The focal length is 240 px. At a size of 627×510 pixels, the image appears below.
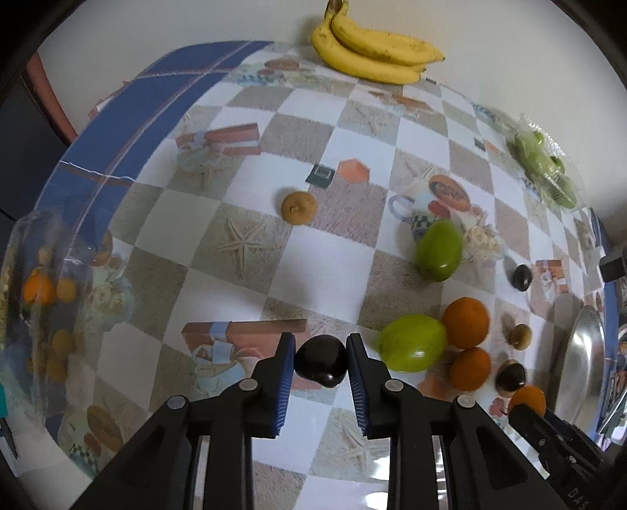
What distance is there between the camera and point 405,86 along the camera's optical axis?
0.881 feet

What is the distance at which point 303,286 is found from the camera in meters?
0.175

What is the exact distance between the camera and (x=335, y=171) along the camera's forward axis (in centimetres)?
20.4

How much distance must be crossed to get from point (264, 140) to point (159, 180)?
113mm

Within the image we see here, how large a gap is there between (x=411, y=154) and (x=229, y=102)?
22.1 cm

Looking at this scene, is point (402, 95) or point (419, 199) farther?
point (402, 95)

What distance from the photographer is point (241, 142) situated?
20.5cm

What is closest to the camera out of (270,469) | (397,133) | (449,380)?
(270,469)

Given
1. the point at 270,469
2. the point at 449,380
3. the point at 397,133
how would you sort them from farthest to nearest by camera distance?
1. the point at 397,133
2. the point at 449,380
3. the point at 270,469

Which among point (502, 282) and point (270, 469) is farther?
point (502, 282)

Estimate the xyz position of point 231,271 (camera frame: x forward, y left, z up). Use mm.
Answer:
(173, 65, 4)

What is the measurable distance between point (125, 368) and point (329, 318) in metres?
0.177

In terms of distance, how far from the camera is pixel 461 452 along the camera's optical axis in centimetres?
4.6

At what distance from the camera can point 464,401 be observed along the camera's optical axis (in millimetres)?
61

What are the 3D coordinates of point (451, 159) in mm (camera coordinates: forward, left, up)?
(227, -157, 137)

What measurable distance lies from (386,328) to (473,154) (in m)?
0.265

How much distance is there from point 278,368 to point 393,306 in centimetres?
11.7

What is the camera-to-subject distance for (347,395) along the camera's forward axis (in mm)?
156

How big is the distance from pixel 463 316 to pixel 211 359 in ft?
0.605

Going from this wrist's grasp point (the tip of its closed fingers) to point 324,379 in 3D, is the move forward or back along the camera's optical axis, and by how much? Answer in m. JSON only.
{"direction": "back", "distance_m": 0.020}

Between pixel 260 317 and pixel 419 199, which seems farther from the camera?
pixel 419 199

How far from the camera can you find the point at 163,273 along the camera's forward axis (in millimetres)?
166

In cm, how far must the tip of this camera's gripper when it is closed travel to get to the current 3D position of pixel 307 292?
5.0

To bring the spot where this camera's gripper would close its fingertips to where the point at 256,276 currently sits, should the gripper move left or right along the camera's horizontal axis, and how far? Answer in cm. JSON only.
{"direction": "left", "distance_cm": 4.5}

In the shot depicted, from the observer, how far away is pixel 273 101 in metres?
0.225

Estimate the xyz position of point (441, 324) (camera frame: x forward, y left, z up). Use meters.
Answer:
(0.151, -0.087, -0.033)

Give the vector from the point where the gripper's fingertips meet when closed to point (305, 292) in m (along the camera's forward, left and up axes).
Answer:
(0.043, 0.009, 0.023)
